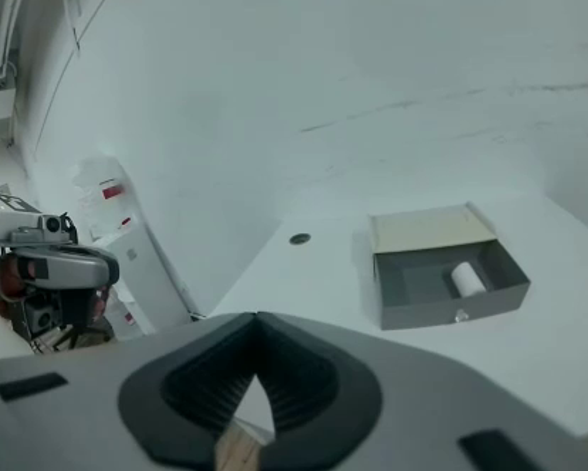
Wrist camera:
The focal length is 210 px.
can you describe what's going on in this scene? a gripper is in the foreground, looking over a white table against a scuffed white wall. an open grey box with a small white cylinder inside sits on the table. off to the left there's some robotic equipment and a white panel with plastic packaging near it.
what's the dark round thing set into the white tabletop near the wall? it looks like a cable hole or grommet in the table.
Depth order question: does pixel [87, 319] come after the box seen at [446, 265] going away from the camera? no
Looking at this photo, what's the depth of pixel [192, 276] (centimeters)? About 107.8 cm.
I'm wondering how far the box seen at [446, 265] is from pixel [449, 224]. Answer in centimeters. Just about 7.7 cm.
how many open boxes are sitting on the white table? just one
